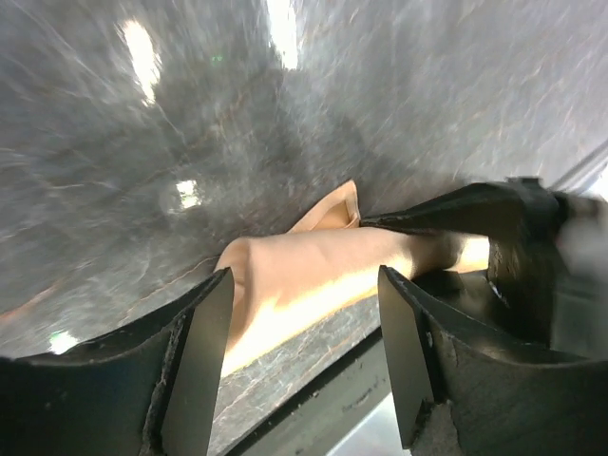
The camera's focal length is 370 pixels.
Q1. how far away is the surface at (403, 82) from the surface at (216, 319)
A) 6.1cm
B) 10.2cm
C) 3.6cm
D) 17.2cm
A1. D)

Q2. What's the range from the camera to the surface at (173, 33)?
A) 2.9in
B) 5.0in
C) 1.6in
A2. B)

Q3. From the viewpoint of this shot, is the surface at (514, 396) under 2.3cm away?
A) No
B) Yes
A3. A)

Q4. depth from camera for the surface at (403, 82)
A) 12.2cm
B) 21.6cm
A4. B)

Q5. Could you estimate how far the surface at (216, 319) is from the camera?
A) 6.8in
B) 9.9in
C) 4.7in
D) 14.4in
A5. C)

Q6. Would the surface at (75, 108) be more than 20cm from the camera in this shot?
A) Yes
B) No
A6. B)

